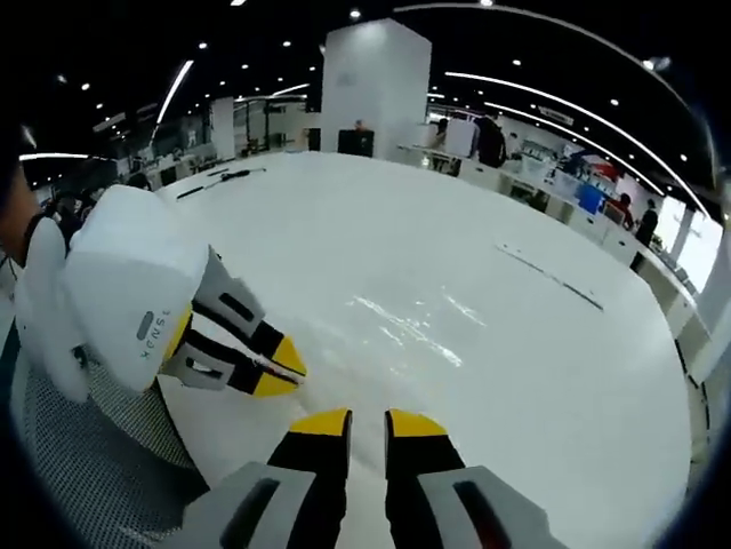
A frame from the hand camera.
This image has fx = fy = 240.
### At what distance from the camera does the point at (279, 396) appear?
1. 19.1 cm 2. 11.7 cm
1. 19.1 cm

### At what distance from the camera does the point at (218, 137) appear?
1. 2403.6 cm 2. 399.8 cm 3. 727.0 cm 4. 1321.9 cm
2. 399.8 cm

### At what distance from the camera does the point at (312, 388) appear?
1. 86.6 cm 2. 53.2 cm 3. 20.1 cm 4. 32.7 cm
3. 20.1 cm

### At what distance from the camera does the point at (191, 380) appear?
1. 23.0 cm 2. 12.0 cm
2. 12.0 cm

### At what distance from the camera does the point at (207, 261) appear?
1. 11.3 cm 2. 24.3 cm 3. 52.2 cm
1. 11.3 cm

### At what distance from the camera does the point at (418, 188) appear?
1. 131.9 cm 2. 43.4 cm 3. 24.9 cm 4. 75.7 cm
4. 75.7 cm

